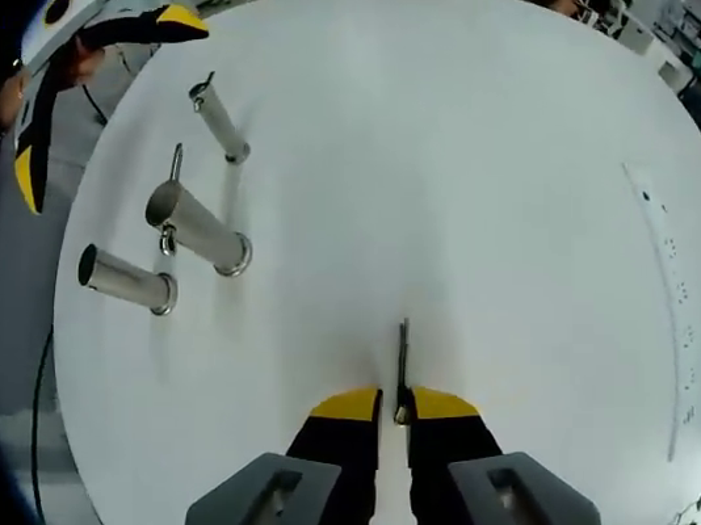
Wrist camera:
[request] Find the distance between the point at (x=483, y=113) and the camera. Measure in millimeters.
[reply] 168 mm
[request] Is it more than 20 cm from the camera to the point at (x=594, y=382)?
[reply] no
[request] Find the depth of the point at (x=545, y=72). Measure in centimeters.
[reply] 18.8 cm
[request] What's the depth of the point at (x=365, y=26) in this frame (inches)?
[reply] 8.7 in
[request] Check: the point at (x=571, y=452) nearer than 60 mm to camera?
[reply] no
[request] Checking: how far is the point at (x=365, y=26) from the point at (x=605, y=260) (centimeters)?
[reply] 31.3 cm
